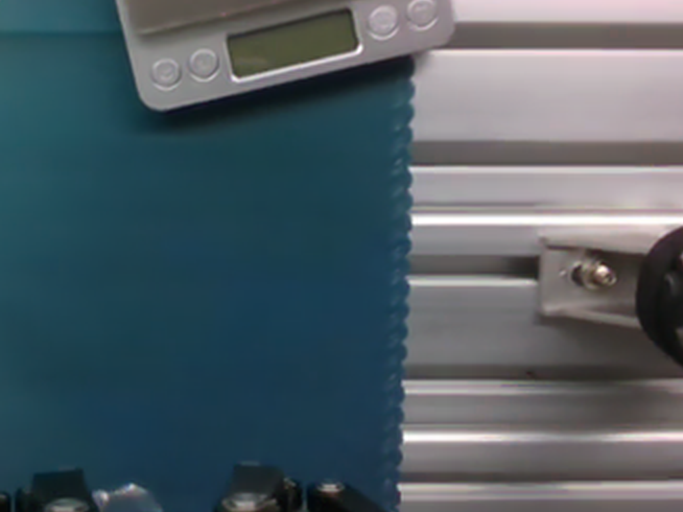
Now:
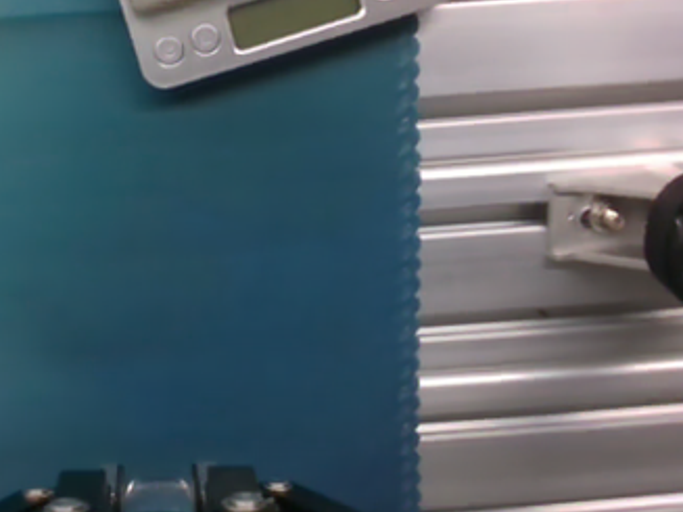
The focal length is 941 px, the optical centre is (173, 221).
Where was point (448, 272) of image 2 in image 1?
[436, 322]
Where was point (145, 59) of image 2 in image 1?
[141, 80]
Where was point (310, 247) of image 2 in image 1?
[296, 285]
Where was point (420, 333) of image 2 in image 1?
[406, 384]
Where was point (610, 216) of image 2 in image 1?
[602, 272]
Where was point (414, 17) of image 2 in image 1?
[410, 60]
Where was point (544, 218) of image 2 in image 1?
[535, 272]
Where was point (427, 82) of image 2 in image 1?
[420, 126]
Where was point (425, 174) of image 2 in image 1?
[416, 219]
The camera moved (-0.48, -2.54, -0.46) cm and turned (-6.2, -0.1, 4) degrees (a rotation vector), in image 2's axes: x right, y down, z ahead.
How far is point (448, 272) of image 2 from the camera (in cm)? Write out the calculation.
In image 1: (436, 322)
Lens distortion: small
Corrected for the turn = (436, 322) rotated by (6.2, 0.1, -4) degrees = (439, 201)
Parallax in y = 201 - 272 = -71 px
Pixels from centre = 201 - 221 = -20 px
Depth = (focal length * move down - pixels from centre * move ahead) / parallax = (941 * (-2.54) - (-20) * (-0.46)) / (-71) = (-2390.14 - 9.2) / (-71) = -2399.34 / (-71) = 33.8 cm
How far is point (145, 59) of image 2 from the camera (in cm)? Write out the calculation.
In image 1: (141, 80)
Lens distortion: small
Corrected for the turn = (141, 80) rotated by (6.2, 0.1, -4) degrees = (128, -24)
Parallax in y = -24 - 59 = -83 px
Pixels from centre = -24 - 221 = -245 px
Depth = (focal length * move down - pixels from centre * move ahead) / parallax = (941 * (-2.54) - (-245) * (-0.46)) / (-83) = (-2390.14 - 112.7) / (-83) = -2502.84 / (-83) = 30.2 cm
